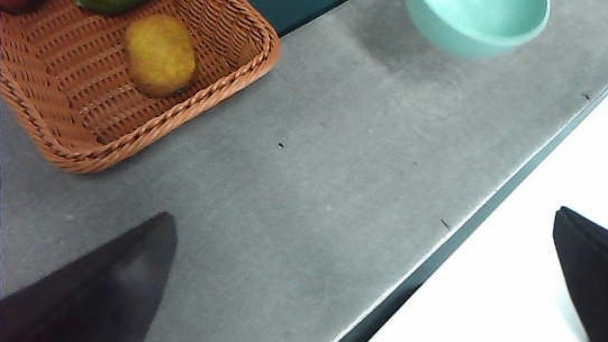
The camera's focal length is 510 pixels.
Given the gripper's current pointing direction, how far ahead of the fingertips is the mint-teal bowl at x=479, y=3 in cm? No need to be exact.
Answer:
40 cm.
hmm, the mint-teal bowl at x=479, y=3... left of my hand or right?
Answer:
Right.
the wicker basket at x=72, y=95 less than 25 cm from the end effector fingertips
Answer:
Nope.
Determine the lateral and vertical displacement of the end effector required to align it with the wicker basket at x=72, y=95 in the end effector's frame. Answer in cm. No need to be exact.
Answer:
Left 25 cm / down 8 cm.
